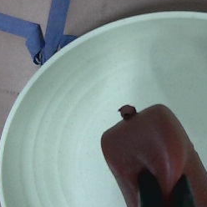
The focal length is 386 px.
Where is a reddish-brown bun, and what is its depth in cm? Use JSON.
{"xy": [151, 154], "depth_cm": 15.2}
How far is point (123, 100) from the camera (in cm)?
22.0
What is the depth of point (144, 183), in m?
0.146
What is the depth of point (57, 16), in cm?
21.7
